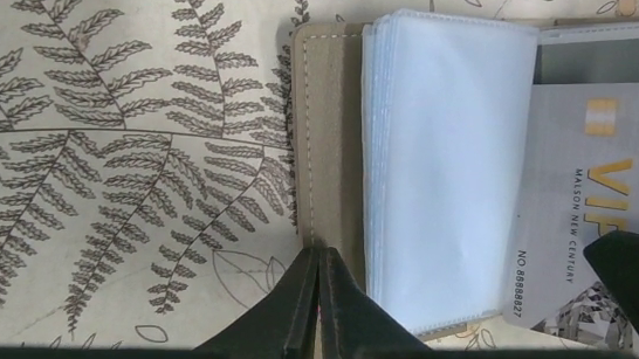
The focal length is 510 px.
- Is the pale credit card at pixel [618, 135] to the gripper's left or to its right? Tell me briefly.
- The pale credit card? right.
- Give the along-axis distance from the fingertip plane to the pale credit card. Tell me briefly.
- Roughly 2.8 cm ahead of the tips.
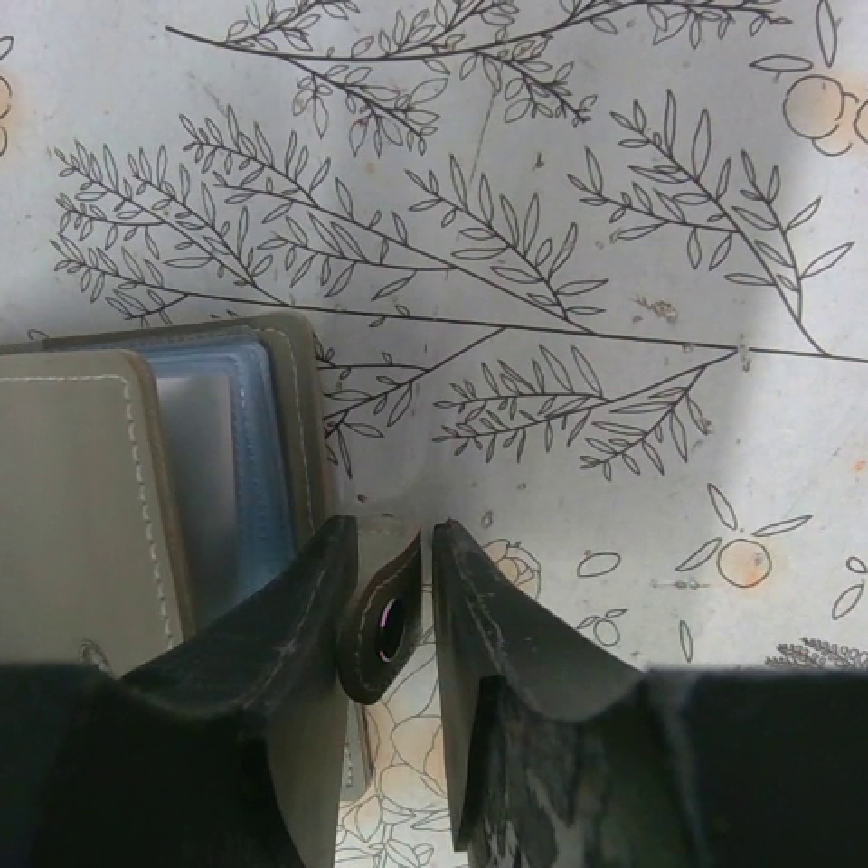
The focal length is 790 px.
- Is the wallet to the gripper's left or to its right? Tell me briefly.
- The wallet? left.
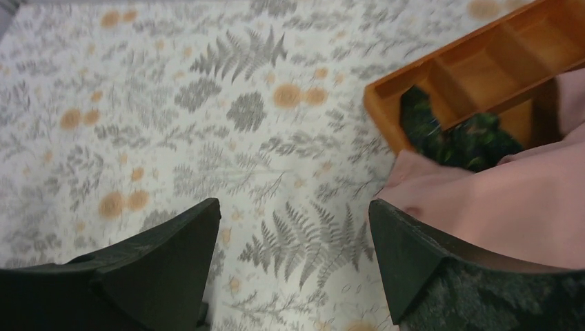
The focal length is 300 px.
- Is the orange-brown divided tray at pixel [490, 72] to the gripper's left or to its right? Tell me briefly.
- The orange-brown divided tray? right.
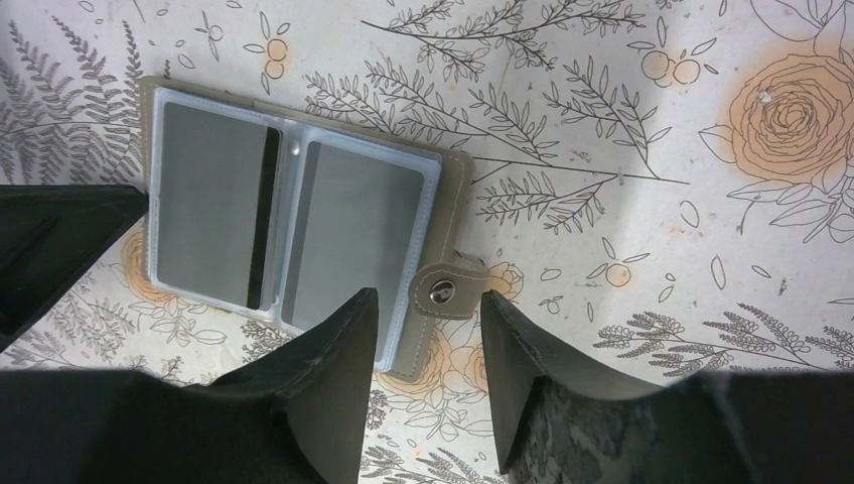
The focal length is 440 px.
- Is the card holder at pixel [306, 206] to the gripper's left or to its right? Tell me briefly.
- The card holder? left.
